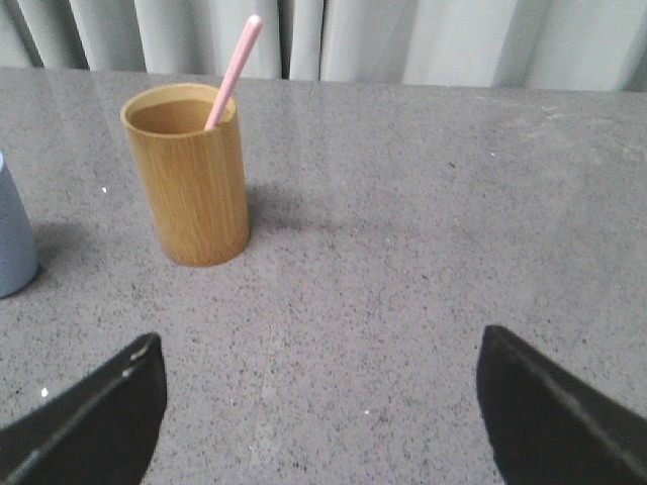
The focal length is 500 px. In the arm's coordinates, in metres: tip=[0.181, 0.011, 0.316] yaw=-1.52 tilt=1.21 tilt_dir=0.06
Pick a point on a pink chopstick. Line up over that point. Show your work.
Pink chopstick: at (255, 24)
Spot straight below the gripper: below the picture
Gap right in the picture ~ -0.038 m
Gap up in the picture ~ 0.218 m
Picture right, in the arm's axes = (cos(yaw), sin(yaw)) = (cos(-1.52), sin(-1.52)) = (0.051, -0.999)
Picture up, in the arm's axes = (-sin(yaw), cos(yaw)) = (0.999, 0.051)
Move = gap right * picture right + gap up * picture up = -0.038 * (0.051, -0.999) + 0.218 * (0.999, 0.051) = (0.216, 0.049) m
Target = tip + move = (0.181, 0.011) + (0.216, 0.049) = (0.397, 0.060) m
Distance to move = sqrt(0.216**2 + 0.049**2) = 0.221 m
Lined up before the move (within 0.02 m)? 0.221 >= 0.02, so no
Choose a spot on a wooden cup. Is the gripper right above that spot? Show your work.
Wooden cup: at (189, 166)
Spot straight below the gripper: below the picture
Gap right in the picture ~ -0.100 m
Gap up in the picture ~ 0.228 m
Picture right, in the arm's axes = (cos(yaw), sin(yaw)) = (cos(-1.52), sin(-1.52)) = (0.051, -0.999)
Picture up, in the arm's axes = (-sin(yaw), cos(yaw)) = (0.999, 0.051)
Move = gap right * picture right + gap up * picture up = -0.100 * (0.051, -0.999) + 0.228 * (0.999, 0.051) = (0.223, 0.112) m
Target = tip + move = (0.181, 0.011) + (0.223, 0.112) = (0.404, 0.123) m
Distance to move = sqrt(0.223**2 + 0.112**2) = 0.250 m
Lined up (within 0.02 m)? 0.250 >= 0.02, so no
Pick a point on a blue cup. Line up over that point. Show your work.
Blue cup: at (18, 260)
Spot straight below the gripper: below the picture
Gap right in the picture ~ -0.245 m
Gap up in the picture ~ 0.211 m
Picture right, in the arm's axes = (cos(yaw), sin(yaw)) = (cos(-1.52), sin(-1.52)) = (0.051, -0.999)
Picture up, in the arm's axes = (-sin(yaw), cos(yaw)) = (0.999, 0.051)
Move = gap right * picture right + gap up * picture up = -0.245 * (0.051, -0.999) + 0.211 * (0.999, 0.051) = (0.198, 0.256) m
Target = tip + move = (0.181, 0.011) + (0.198, 0.256) = (0.379, 0.267) m
Distance to move = sqrt(0.198**2 + 0.256**2) = 0.324 m
Lined up before the move (within 0.02 m)? 0.324 >= 0.02, so no
